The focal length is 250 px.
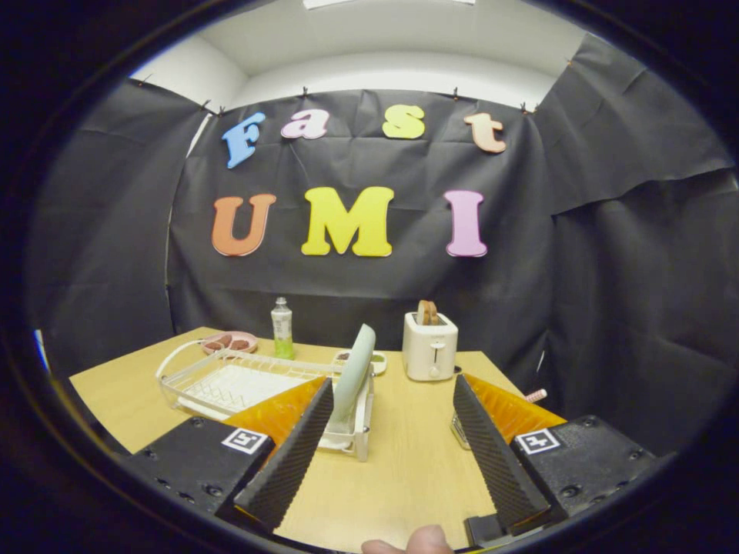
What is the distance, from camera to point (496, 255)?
0.872 meters

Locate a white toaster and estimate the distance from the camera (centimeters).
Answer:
(429,346), 55.8 centimeters

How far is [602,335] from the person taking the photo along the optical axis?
1.632 feet

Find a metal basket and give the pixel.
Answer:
(459, 432)

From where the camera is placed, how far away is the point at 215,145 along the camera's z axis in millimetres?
893

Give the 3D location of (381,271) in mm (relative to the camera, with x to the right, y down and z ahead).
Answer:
(42, -24, 894)

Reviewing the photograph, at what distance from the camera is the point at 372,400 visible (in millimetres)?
477

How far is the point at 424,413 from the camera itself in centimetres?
41.6

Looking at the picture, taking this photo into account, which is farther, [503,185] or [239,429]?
[503,185]

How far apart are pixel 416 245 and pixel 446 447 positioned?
29.35 inches

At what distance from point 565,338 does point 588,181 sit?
69.1 centimetres

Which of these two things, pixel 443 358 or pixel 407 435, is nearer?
pixel 407 435

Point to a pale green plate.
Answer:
(354, 369)

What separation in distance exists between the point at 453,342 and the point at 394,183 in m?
0.686

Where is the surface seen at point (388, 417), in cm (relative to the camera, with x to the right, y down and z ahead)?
(2.8, 31.2, 40.7)

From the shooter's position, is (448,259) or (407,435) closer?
(407,435)

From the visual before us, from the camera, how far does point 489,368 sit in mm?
611

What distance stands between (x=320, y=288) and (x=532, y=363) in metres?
0.965

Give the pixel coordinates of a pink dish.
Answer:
(229,342)

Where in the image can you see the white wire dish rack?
[229, 381]

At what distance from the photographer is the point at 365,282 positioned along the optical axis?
2.943ft

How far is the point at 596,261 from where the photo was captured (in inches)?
21.92

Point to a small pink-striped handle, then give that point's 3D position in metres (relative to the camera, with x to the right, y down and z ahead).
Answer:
(536, 395), at (0.230, 0.194, 0.251)
